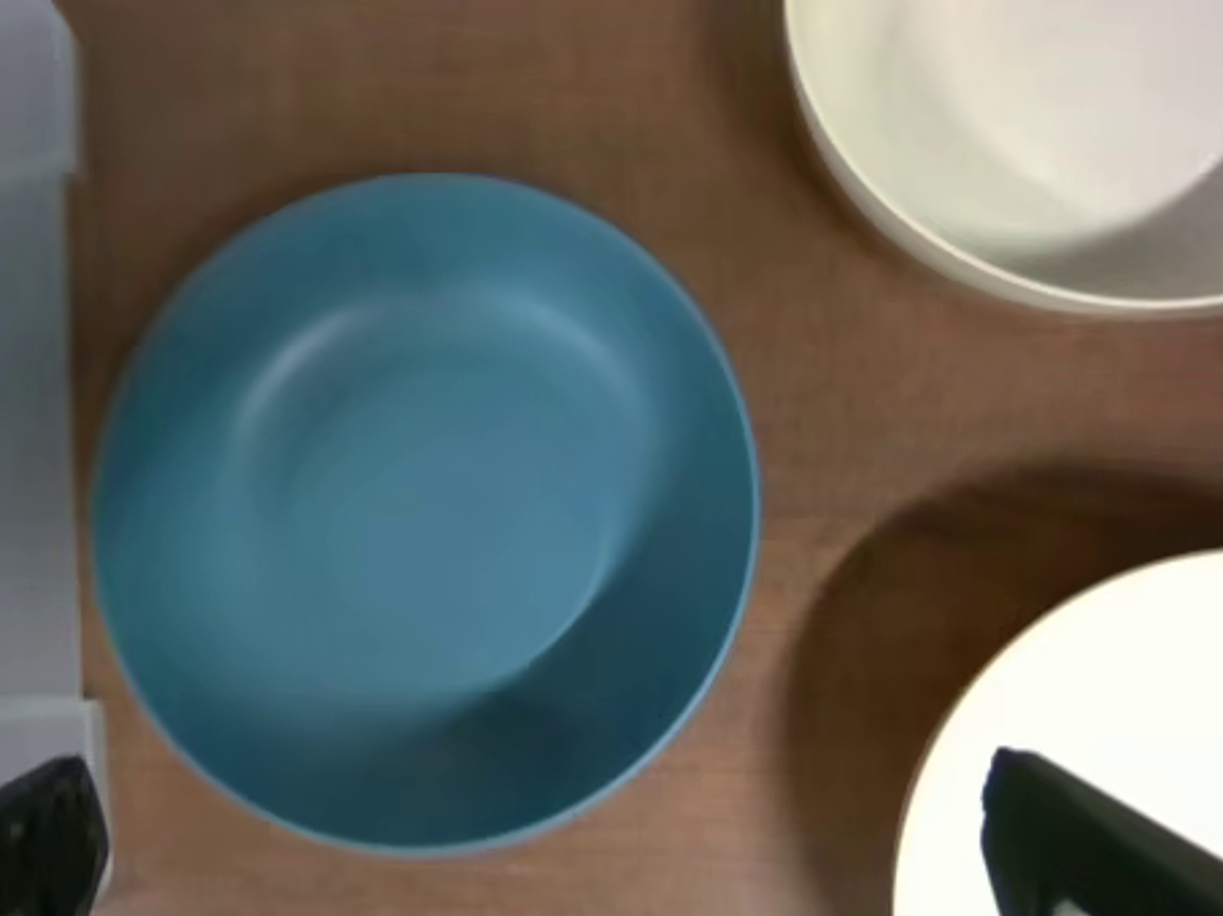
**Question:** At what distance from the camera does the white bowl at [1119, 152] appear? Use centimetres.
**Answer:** Approximately 30 cm

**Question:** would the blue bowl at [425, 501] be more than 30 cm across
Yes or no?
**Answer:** No

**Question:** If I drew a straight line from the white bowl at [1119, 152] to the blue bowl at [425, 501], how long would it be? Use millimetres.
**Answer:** Approximately 270 mm

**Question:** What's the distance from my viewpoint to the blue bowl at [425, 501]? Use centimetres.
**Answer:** Approximately 31 cm

